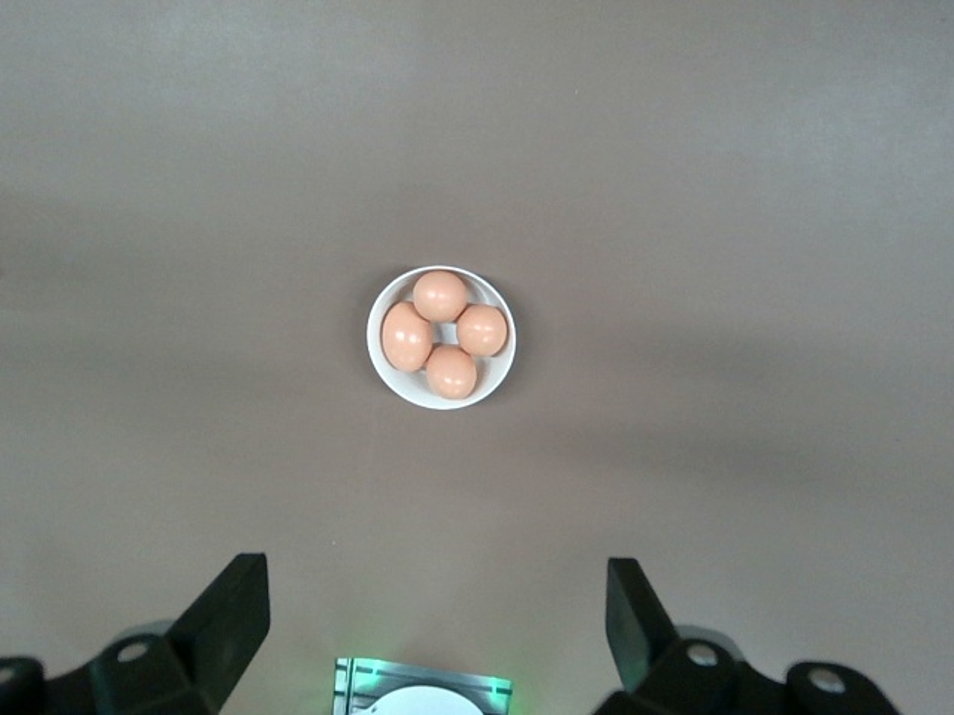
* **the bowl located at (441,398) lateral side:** left
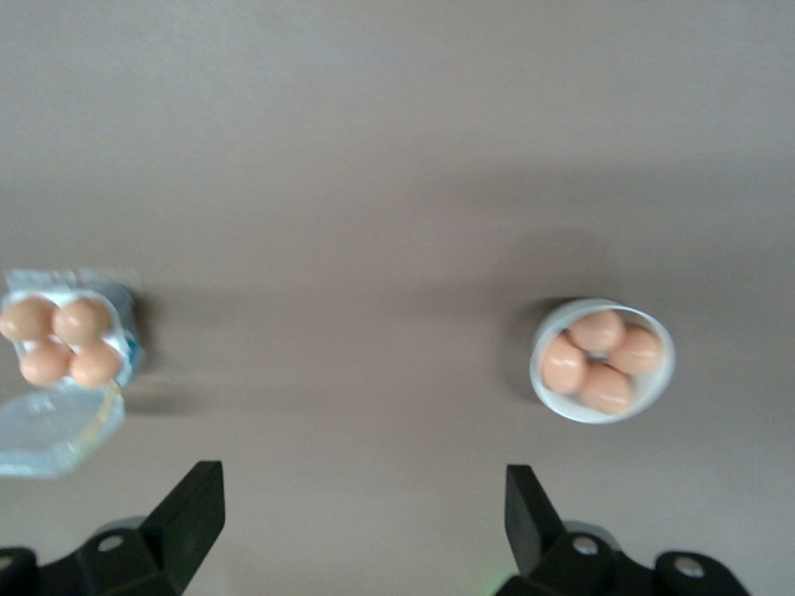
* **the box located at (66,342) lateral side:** left
